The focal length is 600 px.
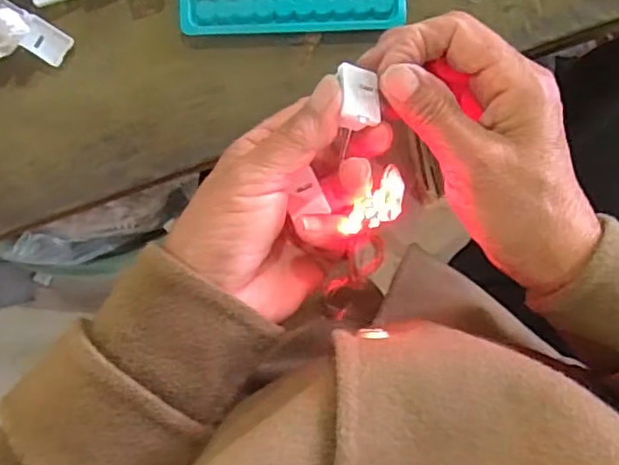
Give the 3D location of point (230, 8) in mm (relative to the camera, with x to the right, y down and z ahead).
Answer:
(-46, -131, 348)

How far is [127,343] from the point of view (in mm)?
254

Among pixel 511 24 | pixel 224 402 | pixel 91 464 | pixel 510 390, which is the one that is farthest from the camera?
pixel 511 24

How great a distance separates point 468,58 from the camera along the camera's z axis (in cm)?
24.9

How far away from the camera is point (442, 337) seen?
0.778 ft

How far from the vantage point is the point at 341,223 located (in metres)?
0.278

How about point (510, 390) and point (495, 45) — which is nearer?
point (510, 390)

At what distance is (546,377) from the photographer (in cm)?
22.0

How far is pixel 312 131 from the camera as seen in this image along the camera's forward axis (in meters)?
0.255

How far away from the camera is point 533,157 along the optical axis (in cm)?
23.7

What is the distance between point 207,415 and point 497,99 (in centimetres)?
18.6

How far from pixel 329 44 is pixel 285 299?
0.517 feet

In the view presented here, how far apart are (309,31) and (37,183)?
181mm

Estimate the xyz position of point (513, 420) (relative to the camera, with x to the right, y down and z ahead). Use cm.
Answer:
(7.2, 6.6, 20.9)

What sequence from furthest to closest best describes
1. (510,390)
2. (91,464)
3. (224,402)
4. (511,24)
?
1. (511,24)
2. (224,402)
3. (91,464)
4. (510,390)

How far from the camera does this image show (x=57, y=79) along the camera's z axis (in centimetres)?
35.4

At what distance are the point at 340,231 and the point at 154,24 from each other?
0.178m

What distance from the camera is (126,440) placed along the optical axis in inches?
9.62

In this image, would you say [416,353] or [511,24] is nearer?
[416,353]

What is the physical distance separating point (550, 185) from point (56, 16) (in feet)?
0.963

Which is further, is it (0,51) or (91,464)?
(0,51)

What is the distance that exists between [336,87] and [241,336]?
11.4 centimetres

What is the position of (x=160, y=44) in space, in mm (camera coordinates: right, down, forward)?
(-87, -110, 352)
